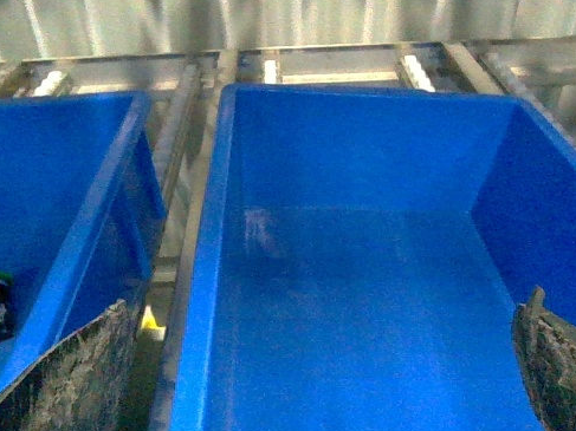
The distance from the camera to point <261, 254> is 59.4 cm.
The distance from the camera to point <445, 254> is 60.3 cm.
The distance from the camera to point <532, 354> is 9.0 cm.
The distance from the camera to point <334, 405> is 43.8 cm.
